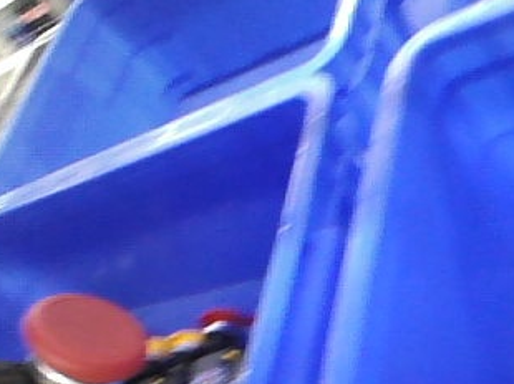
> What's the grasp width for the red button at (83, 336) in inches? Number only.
1.5
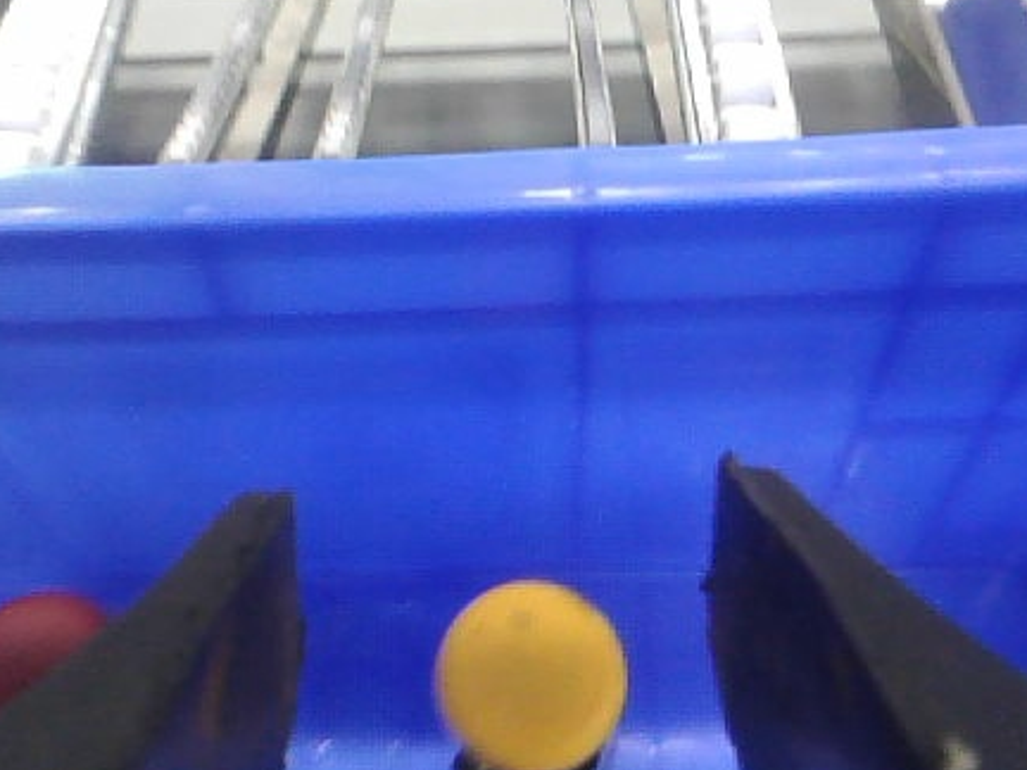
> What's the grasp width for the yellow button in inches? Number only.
1.5
